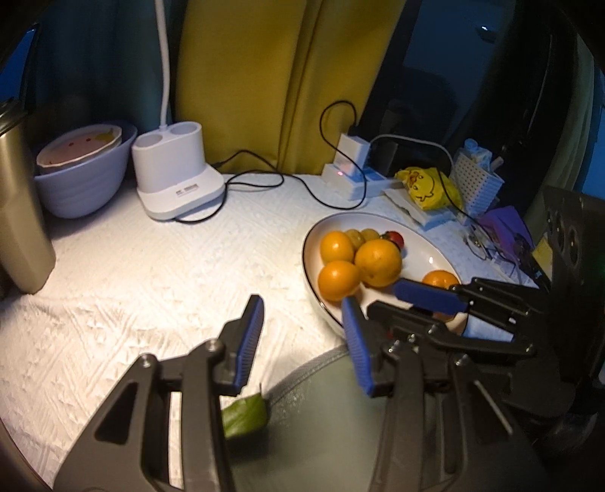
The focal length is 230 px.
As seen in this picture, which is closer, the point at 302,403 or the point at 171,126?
the point at 302,403

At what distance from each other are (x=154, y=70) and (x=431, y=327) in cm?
32.5

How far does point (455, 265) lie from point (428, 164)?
0.676 feet

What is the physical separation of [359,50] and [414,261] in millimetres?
280

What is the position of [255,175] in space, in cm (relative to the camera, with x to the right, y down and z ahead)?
(-6.8, -10.3, 33.2)

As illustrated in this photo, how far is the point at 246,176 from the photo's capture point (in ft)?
1.059

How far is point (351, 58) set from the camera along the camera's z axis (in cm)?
22.6

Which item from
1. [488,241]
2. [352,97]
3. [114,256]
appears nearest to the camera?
[114,256]

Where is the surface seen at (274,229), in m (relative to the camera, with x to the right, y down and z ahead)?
(-0.029, -0.017, 0.253)

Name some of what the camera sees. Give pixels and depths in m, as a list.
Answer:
- green leaf (246,414): 0.111 m
- plate (308,261): 0.192 m

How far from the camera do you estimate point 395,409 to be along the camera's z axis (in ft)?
0.159

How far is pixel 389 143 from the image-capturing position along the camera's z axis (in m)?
0.337

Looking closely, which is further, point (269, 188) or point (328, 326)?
point (269, 188)

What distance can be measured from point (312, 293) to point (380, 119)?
1.286 ft

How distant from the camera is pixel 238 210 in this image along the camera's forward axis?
0.863ft

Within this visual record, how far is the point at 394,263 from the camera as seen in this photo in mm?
186

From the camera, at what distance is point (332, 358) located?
0.156m

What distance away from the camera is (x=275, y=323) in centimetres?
17.0
